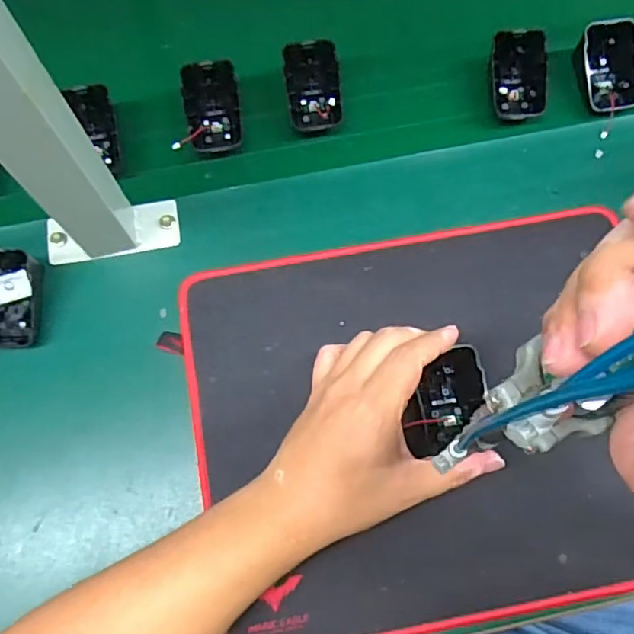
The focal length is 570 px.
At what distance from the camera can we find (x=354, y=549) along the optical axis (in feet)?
1.211

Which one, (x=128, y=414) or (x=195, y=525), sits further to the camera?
(x=128, y=414)

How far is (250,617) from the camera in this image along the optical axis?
0.364 meters

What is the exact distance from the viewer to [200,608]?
0.315m

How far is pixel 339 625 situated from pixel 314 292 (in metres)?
0.225

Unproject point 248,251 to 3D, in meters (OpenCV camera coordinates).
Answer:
(-0.053, -0.050, 0.441)

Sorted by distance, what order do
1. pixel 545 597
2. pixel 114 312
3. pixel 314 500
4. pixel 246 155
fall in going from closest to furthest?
pixel 314 500 < pixel 545 597 < pixel 114 312 < pixel 246 155

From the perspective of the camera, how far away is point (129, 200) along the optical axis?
43.9 centimetres

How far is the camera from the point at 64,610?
1.036ft

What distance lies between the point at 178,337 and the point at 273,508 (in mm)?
153

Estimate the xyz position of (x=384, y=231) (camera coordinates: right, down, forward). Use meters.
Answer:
(0.052, -0.067, 0.446)

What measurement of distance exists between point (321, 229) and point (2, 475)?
0.938 feet

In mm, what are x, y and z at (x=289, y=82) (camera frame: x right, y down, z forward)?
(-22, -190, 465)

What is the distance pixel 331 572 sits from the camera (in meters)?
0.369

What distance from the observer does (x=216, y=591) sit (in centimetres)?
31.6

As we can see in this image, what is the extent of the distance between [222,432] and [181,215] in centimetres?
17.0

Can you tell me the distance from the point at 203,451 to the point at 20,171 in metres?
0.208

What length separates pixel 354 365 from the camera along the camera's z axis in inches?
14.07

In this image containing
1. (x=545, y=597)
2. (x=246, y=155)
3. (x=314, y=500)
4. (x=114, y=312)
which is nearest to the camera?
(x=314, y=500)

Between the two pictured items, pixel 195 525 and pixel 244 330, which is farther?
pixel 244 330

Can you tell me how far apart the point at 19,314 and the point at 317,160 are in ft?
0.850

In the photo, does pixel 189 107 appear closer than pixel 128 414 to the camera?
No

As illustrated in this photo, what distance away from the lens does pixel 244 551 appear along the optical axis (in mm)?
318
